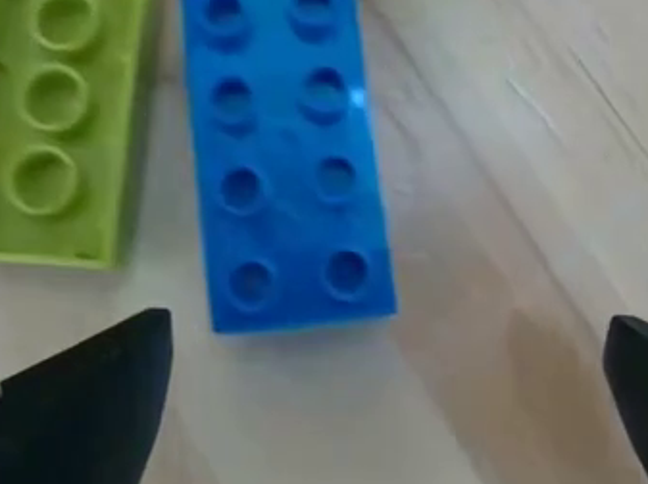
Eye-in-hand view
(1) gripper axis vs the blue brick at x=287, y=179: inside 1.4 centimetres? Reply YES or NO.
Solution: NO
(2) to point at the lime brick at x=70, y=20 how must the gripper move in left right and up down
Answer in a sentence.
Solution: Centering the claw on the lime brick at x=70, y=20 means moving it 6.2 centimetres to the left and 5.1 centimetres up.
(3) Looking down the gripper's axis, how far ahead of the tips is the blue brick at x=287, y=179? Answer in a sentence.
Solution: The approach depth from the fingertips to the blue brick at x=287, y=179 is about 0.8 centimetres.
